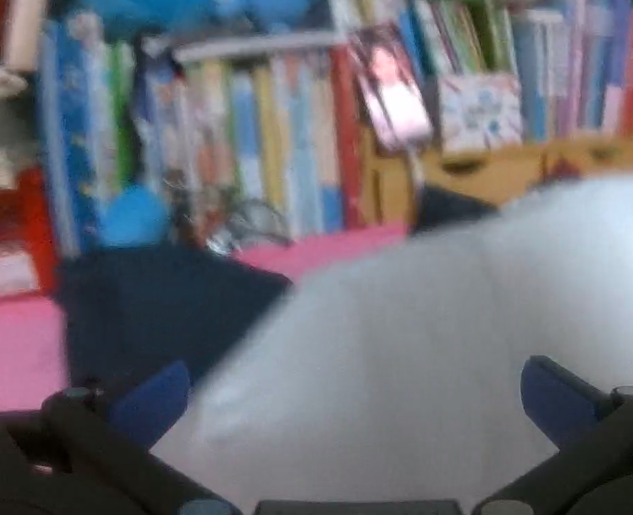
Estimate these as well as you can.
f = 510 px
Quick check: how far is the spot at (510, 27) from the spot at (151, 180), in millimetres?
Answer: 504
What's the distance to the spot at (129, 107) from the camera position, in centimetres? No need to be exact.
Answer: 50
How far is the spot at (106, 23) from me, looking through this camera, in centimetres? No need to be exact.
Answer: 47
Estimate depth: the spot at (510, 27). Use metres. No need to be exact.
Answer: 0.61
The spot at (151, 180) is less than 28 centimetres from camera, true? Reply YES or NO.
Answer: NO.
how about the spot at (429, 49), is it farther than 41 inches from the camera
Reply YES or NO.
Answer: NO.
